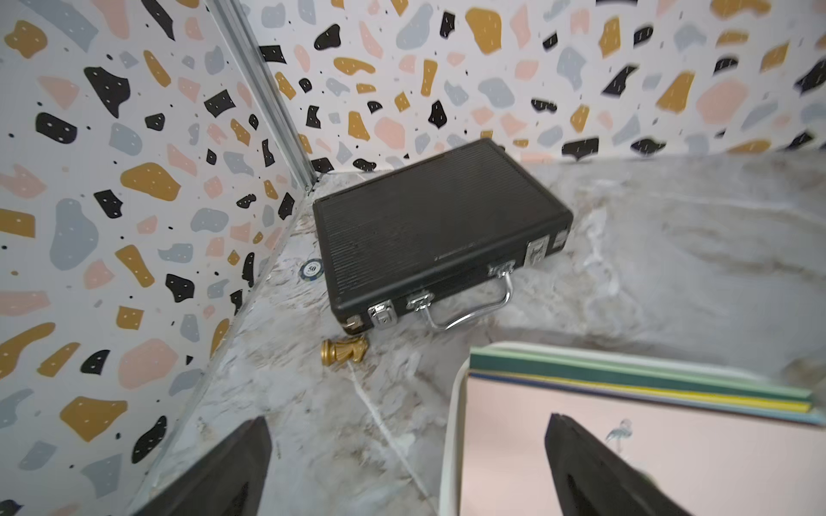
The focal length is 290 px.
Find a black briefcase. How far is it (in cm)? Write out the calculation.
Pixel: (434, 228)
Opposite edges: (326, 284), (556, 199)
Span in pixels = sqrt((556 - 326)**2 + (284 - 199)**2) = 245 px
True span ~ 29.1 cm
Distance = focal length * true span / span in pixels = 290 * 29.1 / 245 = 34.4 cm
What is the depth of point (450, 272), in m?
0.324
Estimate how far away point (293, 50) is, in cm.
45.5
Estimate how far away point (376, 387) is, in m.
0.316
